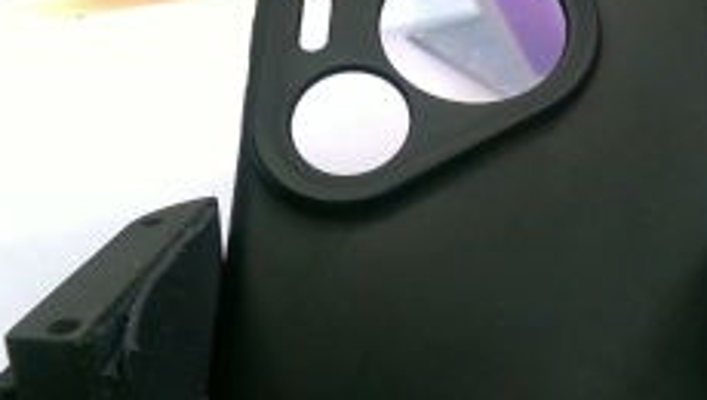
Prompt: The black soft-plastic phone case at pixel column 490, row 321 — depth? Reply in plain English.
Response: I'd estimate 0.082 m.

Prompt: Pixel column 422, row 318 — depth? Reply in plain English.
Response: I'd estimate 0.083 m.

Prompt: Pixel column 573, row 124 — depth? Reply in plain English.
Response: I'd estimate 0.091 m.

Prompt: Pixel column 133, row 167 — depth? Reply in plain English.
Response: I'd estimate 0.275 m.

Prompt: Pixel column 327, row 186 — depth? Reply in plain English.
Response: I'd estimate 0.089 m.

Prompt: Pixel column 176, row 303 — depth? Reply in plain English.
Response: I'd estimate 0.077 m.

